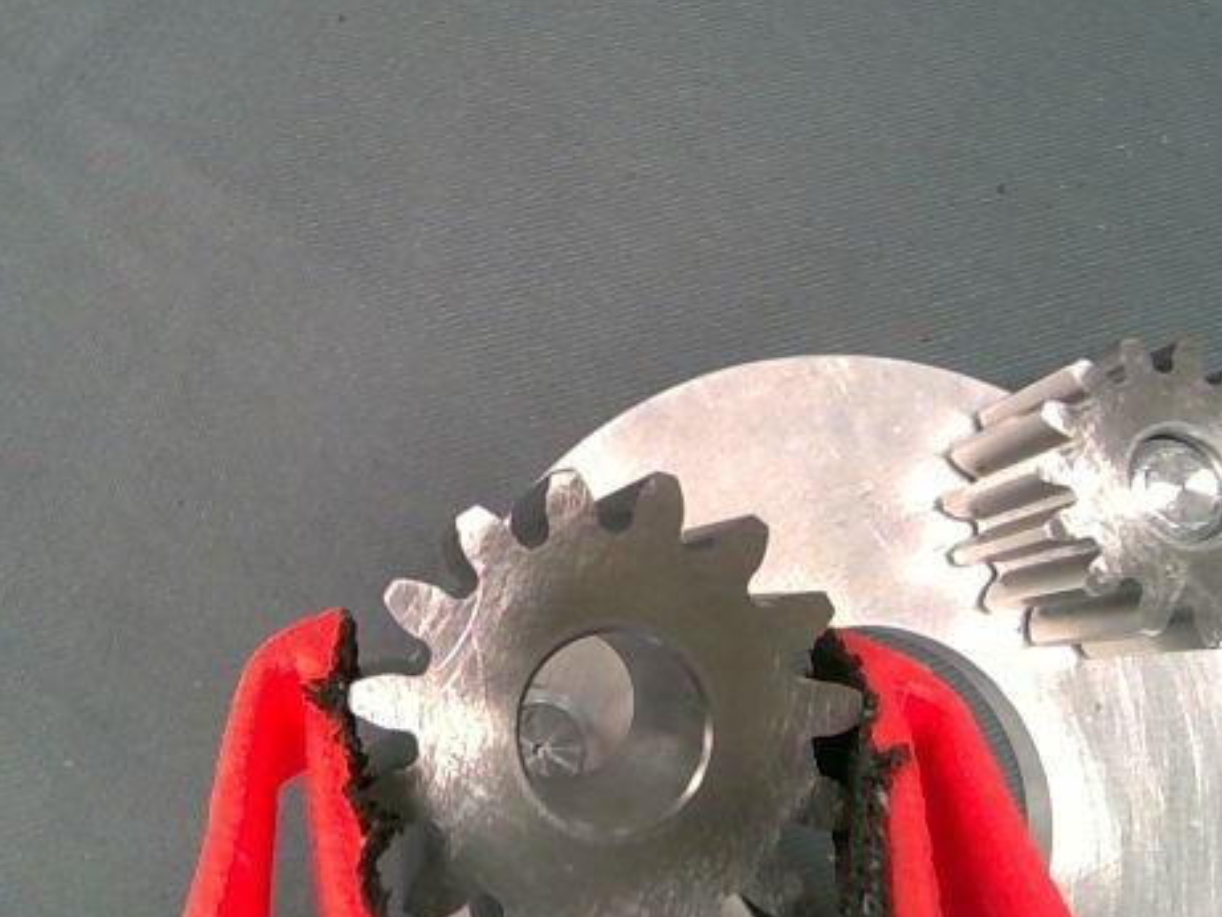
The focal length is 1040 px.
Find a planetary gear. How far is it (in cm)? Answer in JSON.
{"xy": [674, 785], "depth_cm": 8.2}
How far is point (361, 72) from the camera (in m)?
0.183
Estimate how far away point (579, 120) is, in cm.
18.4
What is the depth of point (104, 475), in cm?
16.0
